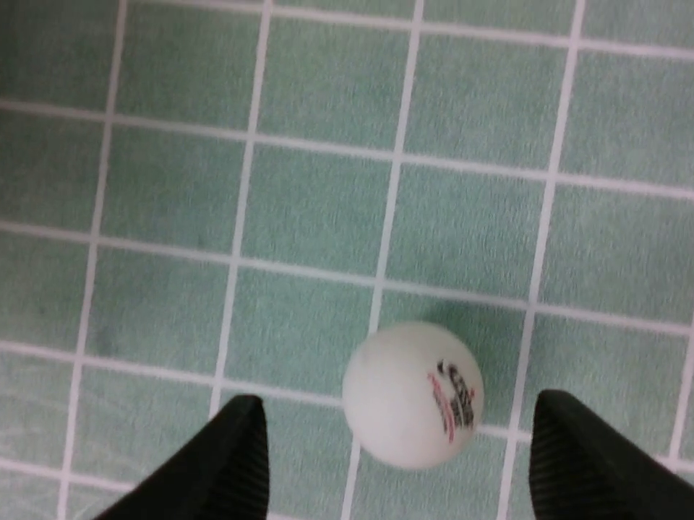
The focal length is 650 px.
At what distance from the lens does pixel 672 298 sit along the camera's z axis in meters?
0.20

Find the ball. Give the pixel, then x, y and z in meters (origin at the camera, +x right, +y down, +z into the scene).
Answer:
[413, 393], at (0.018, 0.036, 0.172)

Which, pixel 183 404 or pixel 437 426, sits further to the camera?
pixel 183 404

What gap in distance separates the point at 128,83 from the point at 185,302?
0.251ft

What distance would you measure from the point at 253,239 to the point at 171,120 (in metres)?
0.05

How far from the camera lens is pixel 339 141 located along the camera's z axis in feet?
0.70

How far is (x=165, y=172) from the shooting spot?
0.22 metres

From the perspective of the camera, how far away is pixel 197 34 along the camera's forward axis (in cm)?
22.2

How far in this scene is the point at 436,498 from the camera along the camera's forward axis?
210mm

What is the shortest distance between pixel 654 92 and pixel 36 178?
20.4 cm

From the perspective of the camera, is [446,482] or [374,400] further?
[446,482]

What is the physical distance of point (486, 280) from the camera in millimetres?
207

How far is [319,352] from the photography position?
0.22m

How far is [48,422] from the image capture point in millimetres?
231

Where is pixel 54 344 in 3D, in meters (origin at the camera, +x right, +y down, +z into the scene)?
(-0.100, 0.029, 0.231)

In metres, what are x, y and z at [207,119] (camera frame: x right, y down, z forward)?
(-0.046, -0.047, 0.222)

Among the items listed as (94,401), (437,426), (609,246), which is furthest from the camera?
(94,401)

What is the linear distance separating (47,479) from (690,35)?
0.26 m
